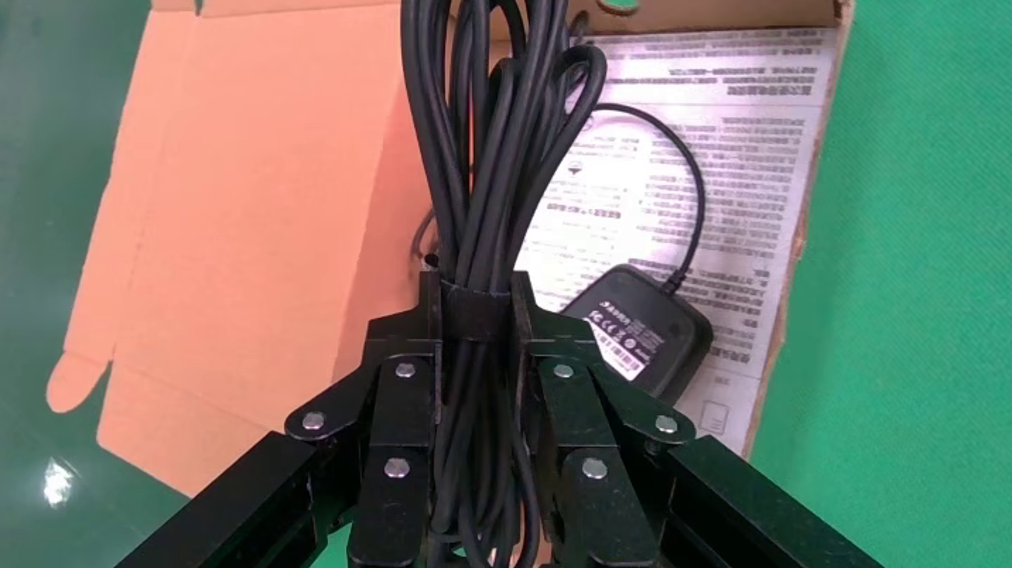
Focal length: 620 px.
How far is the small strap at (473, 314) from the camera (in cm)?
15.2
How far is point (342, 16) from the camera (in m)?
0.31
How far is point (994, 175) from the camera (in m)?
0.20
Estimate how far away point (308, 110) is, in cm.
32.1
